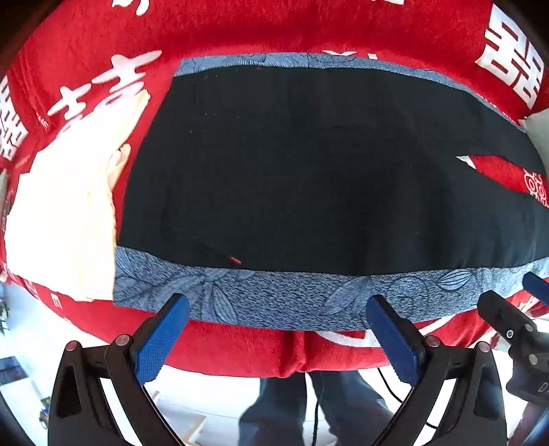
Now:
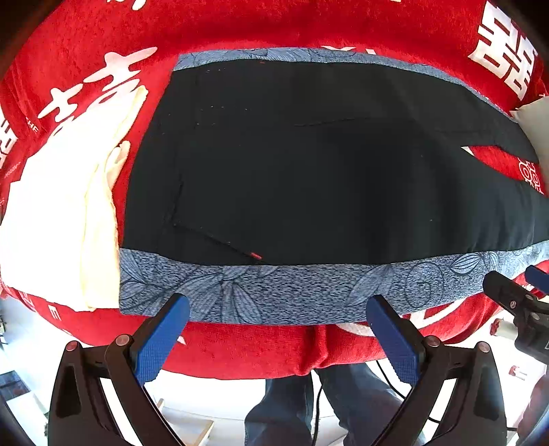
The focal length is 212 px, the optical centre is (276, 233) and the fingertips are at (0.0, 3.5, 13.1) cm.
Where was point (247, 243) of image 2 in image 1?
[229, 247]
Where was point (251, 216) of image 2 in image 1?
[233, 222]
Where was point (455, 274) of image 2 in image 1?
[442, 291]
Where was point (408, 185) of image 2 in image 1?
[395, 196]
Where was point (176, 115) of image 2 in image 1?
[174, 121]
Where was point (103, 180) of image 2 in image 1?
[104, 180]
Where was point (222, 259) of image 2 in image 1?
[204, 261]
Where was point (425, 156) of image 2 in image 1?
[416, 166]
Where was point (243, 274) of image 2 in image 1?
[223, 277]
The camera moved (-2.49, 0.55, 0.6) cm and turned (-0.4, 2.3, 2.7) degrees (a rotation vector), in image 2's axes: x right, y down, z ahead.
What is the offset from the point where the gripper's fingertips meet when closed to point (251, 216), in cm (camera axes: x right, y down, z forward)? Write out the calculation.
Same point in image 1: (233, 222)
Lens distortion: small
With the camera's turn undone = (233, 222) rotated by (0.4, -2.3, -2.7) degrees = (224, 223)
Parallax in x = 224 - 251 = -27 px
Pixels from centre = 224 - 276 = -52 px
Depth = (focal length * move right - pixels from centre * move ahead) / parallax = (212 * (-2.49) - (-52) * 0.6) / (-27) = (-527.88 - (-31.2)) / (-27) = -496.68 / (-27) = 18.4 cm
Right of the camera = (x - centre x) * depth / focal length = (251 - 276) * 18.4 / 212 = -2.2 cm
Down from the camera = (y - centre y) * depth / focal length = (216 - 233) * 18.4 / 212 = -1.5 cm
From the fingertips = (right, down, depth) - fingertips = (-2.2, -1.5, 18.4) - (0.0, 3.5, 13.1) = (-2.2, -5.0, 5.3) cm
Between the fingers? no
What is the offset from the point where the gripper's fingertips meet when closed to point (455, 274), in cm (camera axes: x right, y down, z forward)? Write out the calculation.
Same point in image 1: (442, 291)
Lens distortion: too large to triangulate
Estimated depth ≈ 15.7 cm
Right of the camera ≈ 18.6 cm
Down from the camera ≈ 4.3 cm
From the fingertips = (right, down, depth) - fingertips = (18.6, 4.3, 15.7) - (0.0, 3.5, 13.1) = (18.6, 0.8, 2.6) cm
Between the fingers? no
